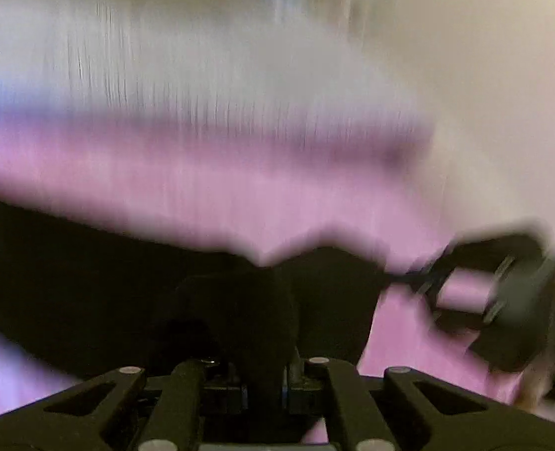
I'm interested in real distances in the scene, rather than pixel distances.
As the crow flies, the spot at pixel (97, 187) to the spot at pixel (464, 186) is 1101 millimetres.
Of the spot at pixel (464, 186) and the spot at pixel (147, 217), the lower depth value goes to the spot at pixel (147, 217).
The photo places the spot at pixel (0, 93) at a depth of 499 millimetres.
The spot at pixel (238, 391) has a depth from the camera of 99 millimetres.
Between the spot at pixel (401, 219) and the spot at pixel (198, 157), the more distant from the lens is the spot at pixel (401, 219).
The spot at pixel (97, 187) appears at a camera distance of 578 millimetres.
